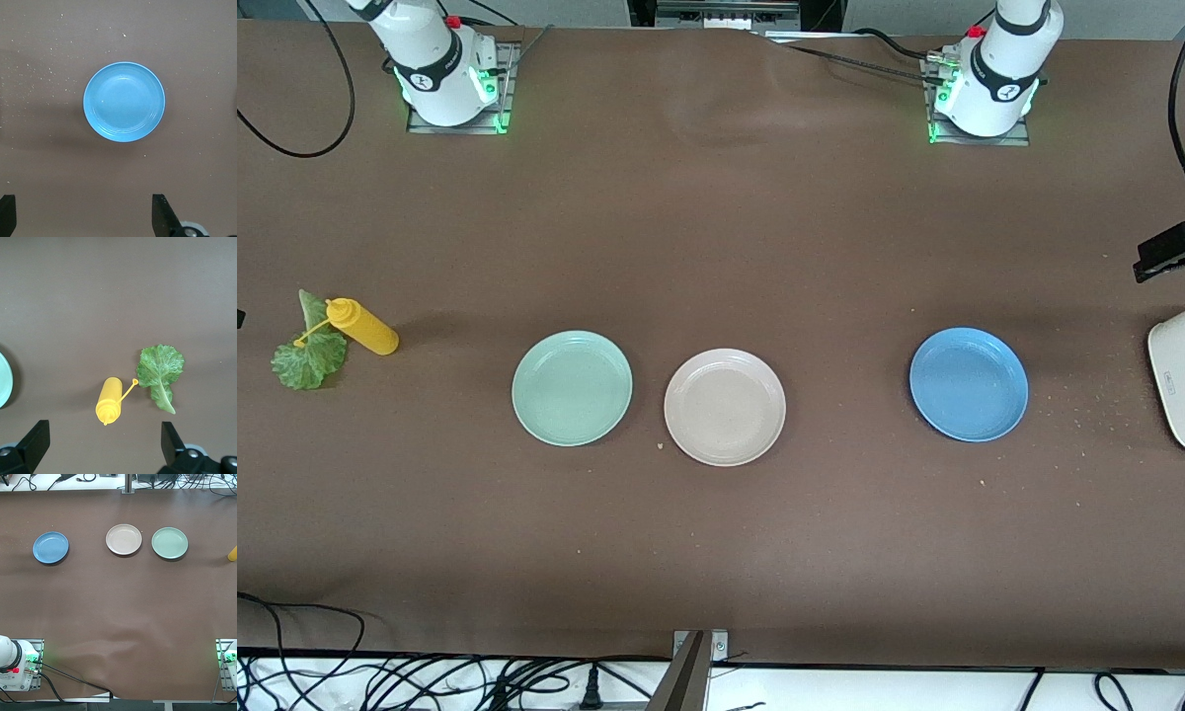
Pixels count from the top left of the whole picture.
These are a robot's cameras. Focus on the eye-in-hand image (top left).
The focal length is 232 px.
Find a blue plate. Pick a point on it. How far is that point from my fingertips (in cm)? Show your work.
Where the fingertips would meet: at (84, 199), depth ~ 16.4 cm
Blue plate: at (123, 101), depth ~ 57.9 cm
Forward = object depth - fingertip depth = 57.9 - 16.4 = 41.5 cm
Right of the fingertips ~ 7.1 cm
Down from the fingertips ~ -8.7 cm
Total distance = sqrt(forward**2 + right**2 + down**2) = sqrt(41.5**2 + 7.1**2 + (-8.7)**2) = 43.0 cm
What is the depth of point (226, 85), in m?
0.574
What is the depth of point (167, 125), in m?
0.598
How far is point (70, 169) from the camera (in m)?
0.625
